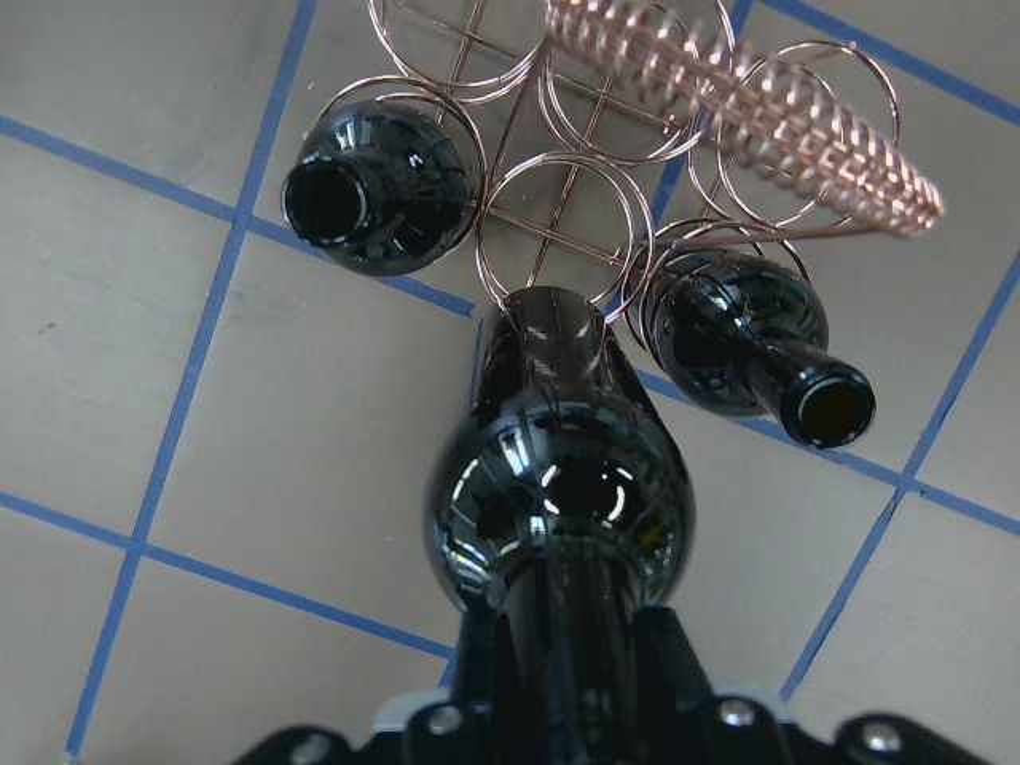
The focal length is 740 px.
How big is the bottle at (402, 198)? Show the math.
Physical span: about 7.0 cm
Edge pixels: (301, 148), (461, 228)
Apparent span = sqrt((461 - 301)^2 + (228 - 148)^2) = 179 px
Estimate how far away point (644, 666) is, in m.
0.14
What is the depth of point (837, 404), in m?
0.23
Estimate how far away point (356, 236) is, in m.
0.22
